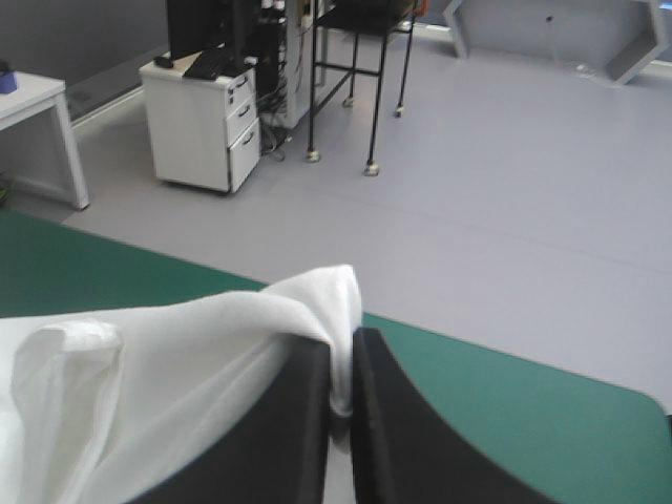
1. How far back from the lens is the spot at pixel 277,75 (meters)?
3.064 meters
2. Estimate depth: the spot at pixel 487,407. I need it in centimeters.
73.0 centimeters
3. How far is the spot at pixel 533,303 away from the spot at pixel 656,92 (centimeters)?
337.1 centimeters
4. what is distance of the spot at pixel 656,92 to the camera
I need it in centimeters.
450.3 centimeters
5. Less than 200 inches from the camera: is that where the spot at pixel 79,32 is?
yep
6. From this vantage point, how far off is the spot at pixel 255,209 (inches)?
102.8 inches
